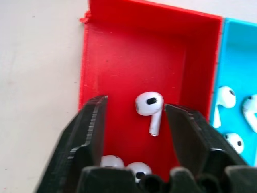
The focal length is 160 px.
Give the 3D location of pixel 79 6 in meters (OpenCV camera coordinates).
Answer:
(-0.029, -0.056, 0.099)

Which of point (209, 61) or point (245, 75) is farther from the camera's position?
point (245, 75)

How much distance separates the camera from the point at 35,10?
0.097 m

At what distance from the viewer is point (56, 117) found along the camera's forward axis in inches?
4.03

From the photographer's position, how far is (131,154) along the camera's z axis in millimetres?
108

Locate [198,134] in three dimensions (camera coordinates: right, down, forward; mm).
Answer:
(30, 16, 66)

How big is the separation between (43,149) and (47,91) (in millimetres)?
38

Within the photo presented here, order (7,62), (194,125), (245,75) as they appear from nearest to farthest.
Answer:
(194,125) → (7,62) → (245,75)

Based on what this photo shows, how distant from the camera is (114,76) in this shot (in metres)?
0.104

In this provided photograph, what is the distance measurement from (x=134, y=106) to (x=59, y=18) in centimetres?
7.4

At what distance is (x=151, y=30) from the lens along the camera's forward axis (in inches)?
4.10

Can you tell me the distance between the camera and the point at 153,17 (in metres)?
0.086

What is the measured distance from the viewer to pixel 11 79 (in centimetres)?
9.8

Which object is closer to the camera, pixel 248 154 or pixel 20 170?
pixel 20 170

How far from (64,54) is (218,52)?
0.297ft

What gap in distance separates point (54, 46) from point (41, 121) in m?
0.048

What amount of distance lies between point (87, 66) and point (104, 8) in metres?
0.035

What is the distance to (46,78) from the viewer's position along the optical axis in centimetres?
10.0

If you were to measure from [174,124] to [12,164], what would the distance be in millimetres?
105

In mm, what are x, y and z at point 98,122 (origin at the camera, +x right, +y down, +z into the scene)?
(-13, 12, 78)

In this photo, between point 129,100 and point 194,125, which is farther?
point 129,100

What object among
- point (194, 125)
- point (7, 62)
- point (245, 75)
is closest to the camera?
point (194, 125)

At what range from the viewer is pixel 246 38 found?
0.102 meters
